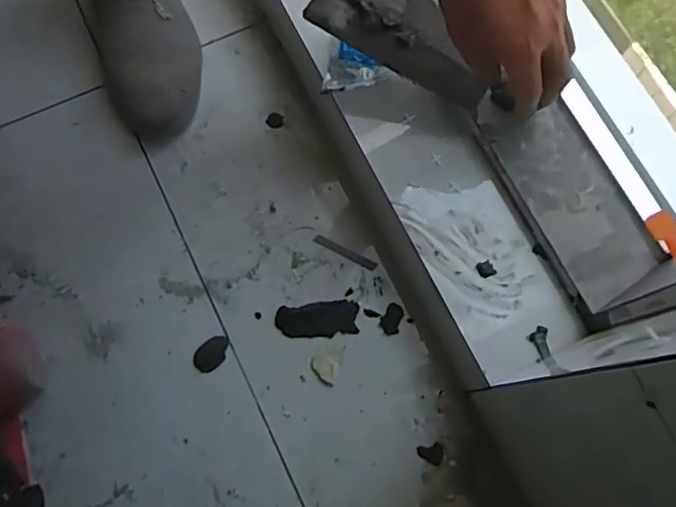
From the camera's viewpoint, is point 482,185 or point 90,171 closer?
point 482,185

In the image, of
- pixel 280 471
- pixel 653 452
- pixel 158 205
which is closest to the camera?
pixel 653 452

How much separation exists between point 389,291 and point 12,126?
0.462 meters

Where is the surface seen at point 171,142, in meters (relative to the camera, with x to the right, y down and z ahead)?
(-0.184, -0.122, 0.654)

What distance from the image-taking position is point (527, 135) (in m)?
0.545

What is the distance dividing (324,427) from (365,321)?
113mm

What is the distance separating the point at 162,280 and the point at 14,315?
150 mm

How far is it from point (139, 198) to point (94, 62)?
0.189 m

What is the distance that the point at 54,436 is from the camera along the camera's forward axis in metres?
0.572

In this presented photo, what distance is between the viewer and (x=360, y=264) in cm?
62.3

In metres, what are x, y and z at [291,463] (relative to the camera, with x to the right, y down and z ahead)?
(-0.044, 0.203, 0.570)

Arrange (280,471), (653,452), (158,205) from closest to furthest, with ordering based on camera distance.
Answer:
(653,452)
(280,471)
(158,205)

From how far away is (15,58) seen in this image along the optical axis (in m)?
0.696

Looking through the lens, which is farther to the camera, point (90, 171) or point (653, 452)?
point (90, 171)

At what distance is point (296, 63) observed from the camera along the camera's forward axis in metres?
0.671

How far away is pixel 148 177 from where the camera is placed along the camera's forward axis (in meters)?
0.647

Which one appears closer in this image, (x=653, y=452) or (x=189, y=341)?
(x=653, y=452)

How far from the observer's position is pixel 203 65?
67.9cm

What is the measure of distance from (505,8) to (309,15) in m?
0.182

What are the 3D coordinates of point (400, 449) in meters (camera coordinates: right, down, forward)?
(0.061, 0.192, 0.577)

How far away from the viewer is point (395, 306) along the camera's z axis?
61.1cm

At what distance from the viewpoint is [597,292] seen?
50.3cm

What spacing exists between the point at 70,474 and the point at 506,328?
0.430 meters
